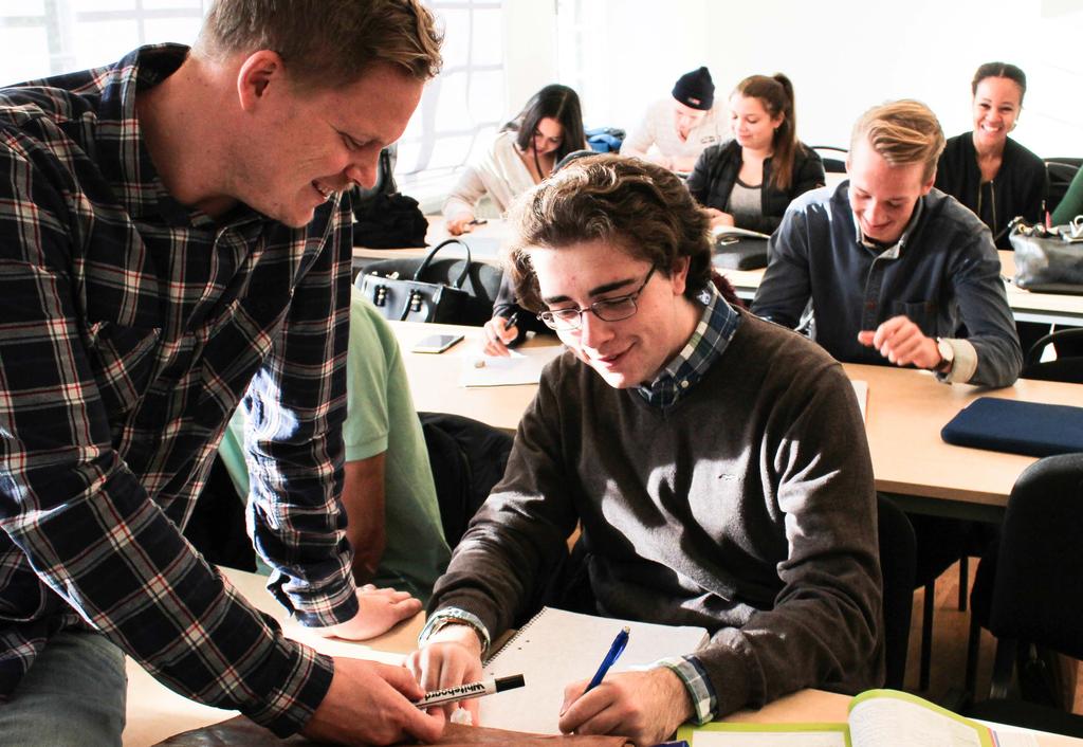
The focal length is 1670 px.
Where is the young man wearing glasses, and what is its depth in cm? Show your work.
Pixel: (670, 473)
Endpoints: (595, 157), (726, 711)
Span in pixels = sqrt((726 - 595)**2 + (711 - 157)**2) = 569 px
True span ~ 62.5 cm
Distance = focal length * true span / span in pixels = 1670 * 62.5 / 569 = 183.4 cm
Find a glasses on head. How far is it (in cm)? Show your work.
Pixel: (595, 309)
Endpoints: (545, 324), (649, 280)
Span in pixels = sqrt((649 - 545)**2 + (324 - 280)**2) = 113 px
True span ~ 12.4 cm
Distance = focal length * true span / span in pixels = 1670 * 12.4 / 113 = 183.3 cm
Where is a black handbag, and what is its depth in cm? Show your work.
Pixel: (433, 288)
Endpoints: (356, 286), (497, 290)
Span in pixels = sqrt((497 - 356)**2 + (290 - 286)**2) = 141 px
True span ~ 28.3 cm
Distance = focal length * true span / span in pixels = 1670 * 28.3 / 141 = 335.2 cm
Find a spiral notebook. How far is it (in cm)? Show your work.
Pixel: (571, 661)
Endpoints: (482, 698), (703, 629)
Span in pixels = sqrt((703 - 482)**2 + (698 - 629)**2) = 232 px
True span ~ 23.9 cm
Distance = focal length * true span / span in pixels = 1670 * 23.9 / 232 = 172.0 cm
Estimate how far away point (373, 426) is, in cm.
205.6
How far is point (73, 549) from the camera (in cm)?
137.7
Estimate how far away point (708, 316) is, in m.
1.85
